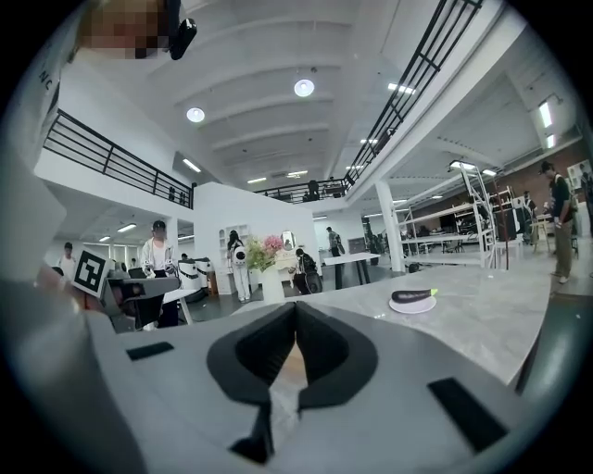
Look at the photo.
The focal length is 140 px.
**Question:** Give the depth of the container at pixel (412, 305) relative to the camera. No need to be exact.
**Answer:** 0.3 m

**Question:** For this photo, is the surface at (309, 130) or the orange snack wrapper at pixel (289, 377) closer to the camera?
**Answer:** No orange snack wrapper in this image

